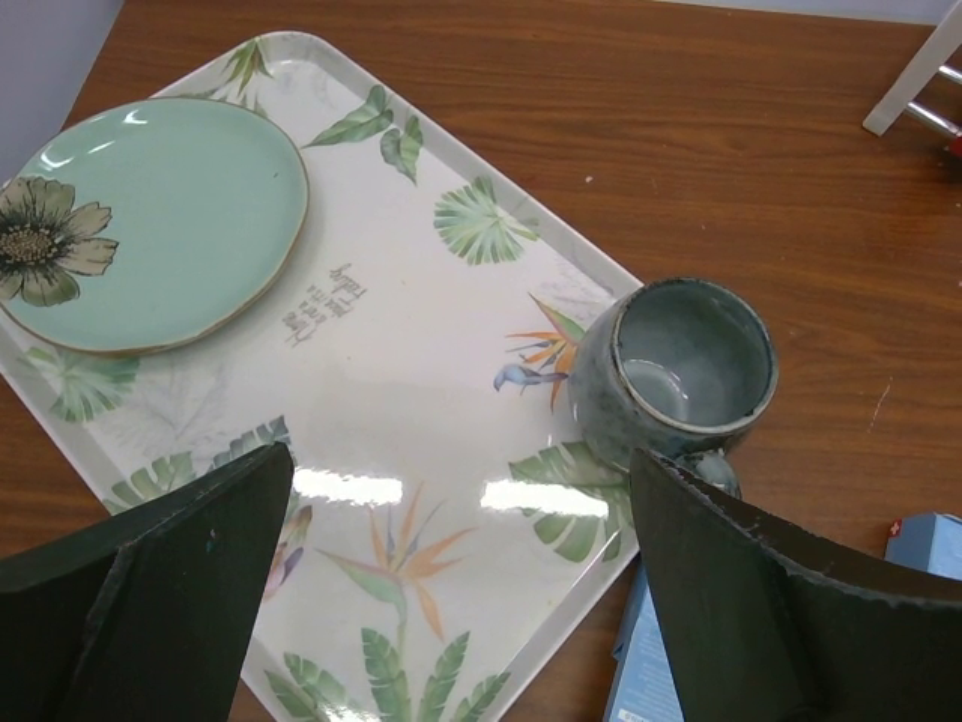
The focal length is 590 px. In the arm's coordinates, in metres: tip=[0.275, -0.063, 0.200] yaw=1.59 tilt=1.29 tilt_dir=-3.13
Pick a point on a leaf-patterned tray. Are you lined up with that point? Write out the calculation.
Leaf-patterned tray: at (456, 530)
Spot straight below the gripper: (464, 557)
Offset right in the picture ≈ -0.006 m
Offset up in the picture ≈ 0.014 m
Picture right, in the arm's axes = (cos(yaw), sin(yaw)) = (cos(1.59), sin(1.59)) = (-0.019, 1.000)
Picture up, in the arm's axes = (-sin(yaw), cos(yaw)) = (-1.000, -0.019)
Move = offset right × picture right + offset up × picture up = -0.006 × (-0.019, 1.000) + 0.014 × (-1.000, -0.019) = (-0.014, -0.006) m
Goal = tip + move = (0.275, -0.063) + (-0.014, -0.006) = (0.261, -0.069) m
Distance to move = √((-0.014)² + (-0.006)²) = 0.015 m
Lined up (within 0.02 m)? 0.015 < 0.02, so yes
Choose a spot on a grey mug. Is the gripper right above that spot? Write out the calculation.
Grey mug: at (672, 376)
Spot straight below the gripper: (464, 557)
Offset right in the picture ≈ 0.121 m
Offset up in the picture ≈ 0.102 m
Picture right, in the arm's axes = (cos(yaw), sin(yaw)) = (cos(1.59), sin(1.59)) = (-0.019, 1.000)
Picture up, in the arm's axes = (-sin(yaw), cos(yaw)) = (-1.000, -0.019)
Move = offset right × picture right + offset up × picture up = 0.121 × (-0.019, 1.000) + 0.102 × (-1.000, -0.019) = (-0.104, 0.119) m
Goal = tip + move = (0.275, -0.063) + (-0.104, 0.119) = (0.171, 0.056) m
Distance to move = √((-0.104)² + 0.119²) = 0.158 m
Lined up (within 0.02 m)? 0.158 ≥ 0.02, so no
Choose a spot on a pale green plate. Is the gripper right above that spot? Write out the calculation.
Pale green plate: at (155, 217)
Spot straight below the gripper: (464, 557)
Offset right in the picture ≈ -0.207 m
Offset up in the picture ≈ 0.210 m
Picture right, in the arm's axes = (cos(yaw), sin(yaw)) = (cos(1.59), sin(1.59)) = (-0.019, 1.000)
Picture up, in the arm's axes = (-sin(yaw), cos(yaw)) = (-1.000, -0.019)
Move = offset right × picture right + offset up × picture up = -0.207 × (-0.019, 1.000) + 0.210 × (-1.000, -0.019) = (-0.206, -0.211) m
Goal = tip + move = (0.275, -0.063) + (-0.206, -0.211) = (0.069, -0.274) m
Distance to move = √((-0.206)² + (-0.211)²) = 0.295 m
Lined up (within 0.02 m)? 0.295 ≥ 0.02, so no
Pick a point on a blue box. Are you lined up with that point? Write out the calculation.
Blue box: at (642, 691)
Spot straight below the gripper: (464, 557)
Offset right in the picture ≈ 0.081 m
Offset up in the picture ≈ -0.062 m
Picture right, in the arm's axes = (cos(yaw), sin(yaw)) = (cos(1.59), sin(1.59)) = (-0.019, 1.000)
Picture up, in the arm's axes = (-sin(yaw), cos(yaw)) = (-1.000, -0.019)
Move = offset right × picture right + offset up × picture up = 0.081 × (-0.019, 1.000) + (-0.062) × (-1.000, -0.019) = (0.060, 0.082) m
Goal = tip + move = (0.275, -0.063) + (0.060, 0.082) = (0.335, 0.019) m
Distance to move = √(0.060² + 0.082²) = 0.102 m
Lined up (within 0.02 m)? 0.102 ≥ 0.02, so no
